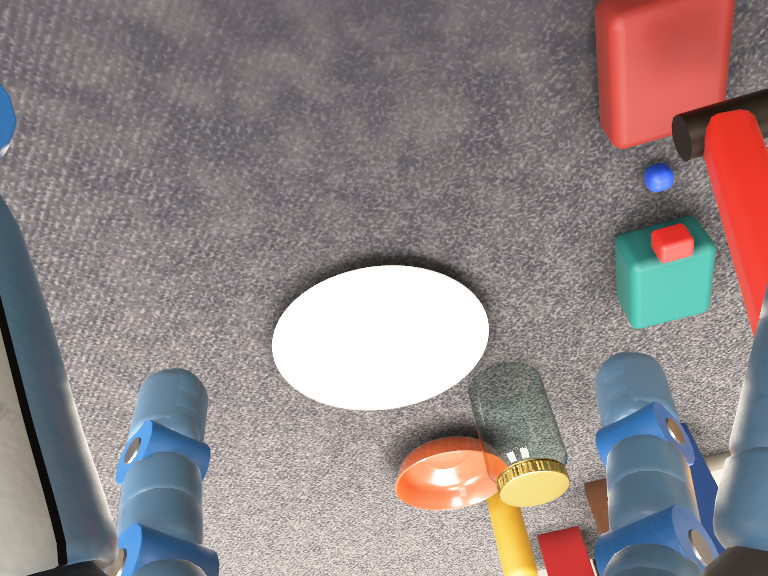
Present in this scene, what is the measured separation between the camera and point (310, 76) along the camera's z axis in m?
0.57

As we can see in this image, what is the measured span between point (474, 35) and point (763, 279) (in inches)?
12.21

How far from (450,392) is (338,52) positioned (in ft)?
1.66

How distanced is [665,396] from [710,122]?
15.00 inches

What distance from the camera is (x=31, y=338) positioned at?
5.4 cm

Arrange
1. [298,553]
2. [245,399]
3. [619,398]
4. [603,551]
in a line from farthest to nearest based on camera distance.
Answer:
[298,553]
[245,399]
[619,398]
[603,551]

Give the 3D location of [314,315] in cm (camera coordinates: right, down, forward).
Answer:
(-7.9, 3.1, 75.1)

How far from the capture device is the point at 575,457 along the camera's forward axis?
1.07 metres

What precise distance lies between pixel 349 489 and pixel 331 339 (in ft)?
1.22

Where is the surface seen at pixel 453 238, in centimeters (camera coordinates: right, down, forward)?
(7.5, -5.3, 71.2)

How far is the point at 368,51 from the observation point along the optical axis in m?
0.56

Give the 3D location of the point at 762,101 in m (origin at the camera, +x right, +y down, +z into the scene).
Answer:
(0.269, -0.133, 0.472)

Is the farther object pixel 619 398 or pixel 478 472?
pixel 478 472

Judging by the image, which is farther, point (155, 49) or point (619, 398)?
point (155, 49)

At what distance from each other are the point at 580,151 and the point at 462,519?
0.76m

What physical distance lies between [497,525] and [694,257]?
0.57 metres

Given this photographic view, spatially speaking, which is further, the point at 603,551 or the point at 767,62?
the point at 767,62

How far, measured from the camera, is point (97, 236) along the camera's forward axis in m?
0.66

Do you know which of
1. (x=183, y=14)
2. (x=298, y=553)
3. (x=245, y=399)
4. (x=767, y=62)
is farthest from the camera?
(x=298, y=553)

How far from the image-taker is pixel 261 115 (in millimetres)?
588

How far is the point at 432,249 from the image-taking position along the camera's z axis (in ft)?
2.36

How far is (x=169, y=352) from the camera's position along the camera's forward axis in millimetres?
792

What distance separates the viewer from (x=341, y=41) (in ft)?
1.80
